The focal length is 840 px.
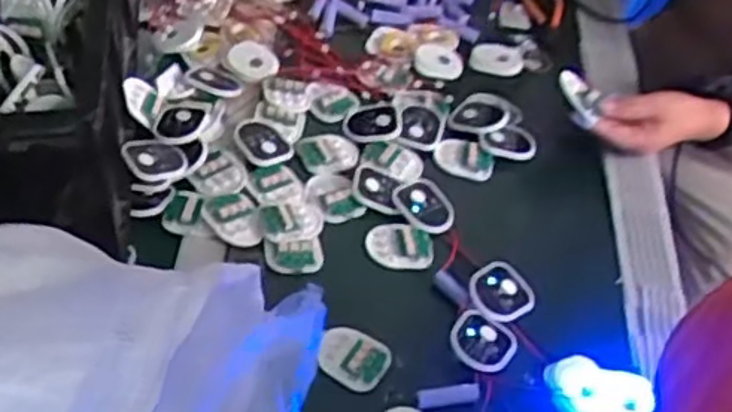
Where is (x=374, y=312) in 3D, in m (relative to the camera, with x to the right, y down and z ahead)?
(0.007, 0.091, 0.721)

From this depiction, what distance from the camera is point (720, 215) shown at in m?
1.05

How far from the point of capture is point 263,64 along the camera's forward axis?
90.4 cm

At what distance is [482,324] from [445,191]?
17.7 cm

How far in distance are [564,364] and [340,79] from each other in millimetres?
395

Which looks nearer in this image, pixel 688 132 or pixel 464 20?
pixel 688 132

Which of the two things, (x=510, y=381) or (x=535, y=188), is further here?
(x=535, y=188)

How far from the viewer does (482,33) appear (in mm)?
1053

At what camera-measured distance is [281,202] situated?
782 mm

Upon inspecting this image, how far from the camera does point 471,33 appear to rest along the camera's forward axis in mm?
1042

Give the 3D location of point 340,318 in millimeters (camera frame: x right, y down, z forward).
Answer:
(-21, 95, 704)

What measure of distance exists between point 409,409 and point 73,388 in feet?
1.08

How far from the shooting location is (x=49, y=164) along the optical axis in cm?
59.3

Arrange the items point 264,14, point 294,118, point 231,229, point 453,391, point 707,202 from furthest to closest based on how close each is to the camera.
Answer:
point 707,202
point 264,14
point 294,118
point 231,229
point 453,391

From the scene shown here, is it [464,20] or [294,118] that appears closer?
[294,118]

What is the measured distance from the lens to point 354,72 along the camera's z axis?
93.8 cm

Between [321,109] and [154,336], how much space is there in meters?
0.50

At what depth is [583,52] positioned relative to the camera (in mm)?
1077

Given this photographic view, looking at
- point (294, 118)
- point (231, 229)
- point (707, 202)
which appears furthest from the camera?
point (707, 202)

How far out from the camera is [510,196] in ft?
2.98

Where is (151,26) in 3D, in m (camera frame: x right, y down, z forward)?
(-0.241, -0.201, 0.941)

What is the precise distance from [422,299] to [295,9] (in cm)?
41.6

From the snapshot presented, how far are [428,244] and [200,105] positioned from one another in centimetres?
27.0
